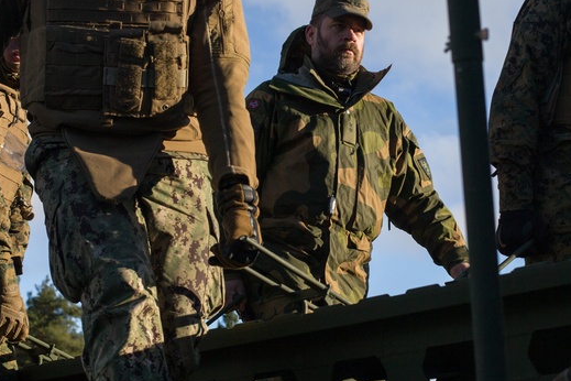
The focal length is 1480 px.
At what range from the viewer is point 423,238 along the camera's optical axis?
816 centimetres

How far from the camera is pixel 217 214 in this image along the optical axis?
5.75m

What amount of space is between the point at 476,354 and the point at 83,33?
3.28 meters

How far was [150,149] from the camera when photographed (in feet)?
18.7

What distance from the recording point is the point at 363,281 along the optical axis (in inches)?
311

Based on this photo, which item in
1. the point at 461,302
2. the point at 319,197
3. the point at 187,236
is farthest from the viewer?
the point at 319,197

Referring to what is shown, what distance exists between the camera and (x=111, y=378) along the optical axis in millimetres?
4990

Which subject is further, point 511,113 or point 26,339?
point 26,339

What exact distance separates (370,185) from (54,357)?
196 cm

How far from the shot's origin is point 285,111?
25.4ft

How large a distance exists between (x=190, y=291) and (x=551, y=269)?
161cm

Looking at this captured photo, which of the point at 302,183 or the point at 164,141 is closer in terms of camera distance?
the point at 164,141

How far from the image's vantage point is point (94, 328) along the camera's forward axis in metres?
5.14

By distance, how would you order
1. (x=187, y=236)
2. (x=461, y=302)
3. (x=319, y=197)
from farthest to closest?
(x=319, y=197) → (x=187, y=236) → (x=461, y=302)

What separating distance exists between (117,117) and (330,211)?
2103 mm

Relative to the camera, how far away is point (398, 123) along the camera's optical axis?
27.0 feet

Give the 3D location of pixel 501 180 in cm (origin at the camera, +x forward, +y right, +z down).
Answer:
(649, 95, -5)

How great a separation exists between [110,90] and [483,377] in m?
3.16

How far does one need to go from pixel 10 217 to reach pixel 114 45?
2262 mm

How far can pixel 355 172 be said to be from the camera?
25.4ft

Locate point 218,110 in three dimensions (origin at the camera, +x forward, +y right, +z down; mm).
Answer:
(5694, -256, -305)

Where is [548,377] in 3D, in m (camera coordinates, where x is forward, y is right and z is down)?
(4.64, 0.83, 0.59)

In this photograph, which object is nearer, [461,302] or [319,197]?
[461,302]
